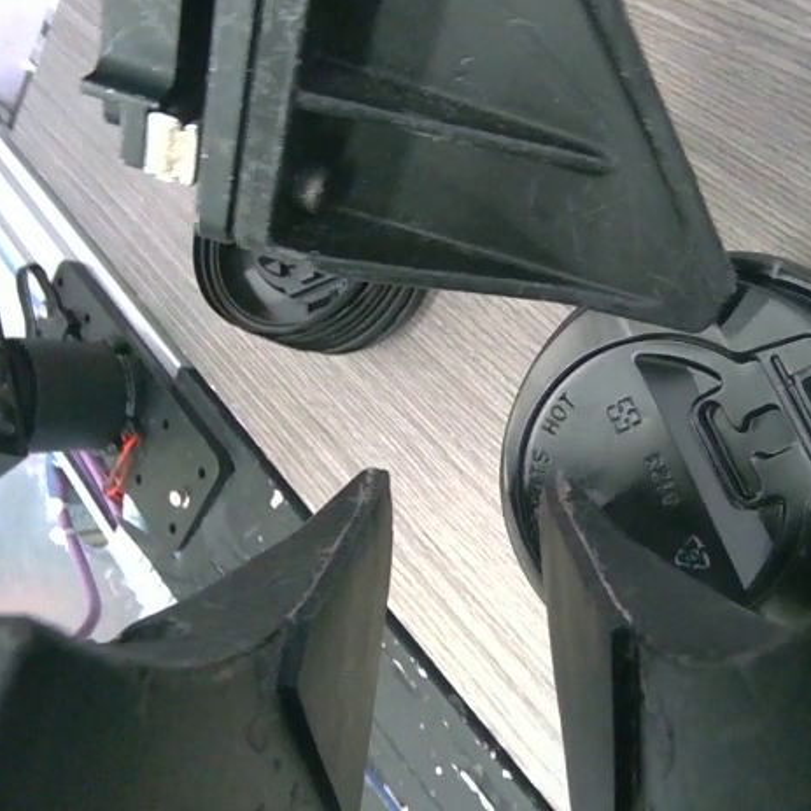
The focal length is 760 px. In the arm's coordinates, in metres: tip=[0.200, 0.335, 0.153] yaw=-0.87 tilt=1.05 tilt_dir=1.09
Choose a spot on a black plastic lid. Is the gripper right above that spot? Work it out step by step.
Black plastic lid: at (743, 433)
Where the gripper would land: (519, 487)
Gap right in the picture ≈ 0.049 m
Gap up in the picture ≈ 0.011 m
Picture right, in the arm's axes = (cos(yaw), sin(yaw)) = (cos(-0.87), sin(-0.87)) = (0.645, -0.764)
Picture up, in the arm's axes = (-sin(yaw), cos(yaw)) = (0.764, 0.645)
Move = gap right × picture right + gap up × picture up = 0.049 × (0.645, -0.764) + 0.011 × (0.764, 0.645) = (0.040, -0.030) m
Target = tip + move = (0.200, 0.335) + (0.040, -0.030) = (0.240, 0.305) m
Distance to move = √(0.040² + (-0.030)²) = 0.050 m
Lined up (within 0.02 m)? 0.050 ≥ 0.02, so no
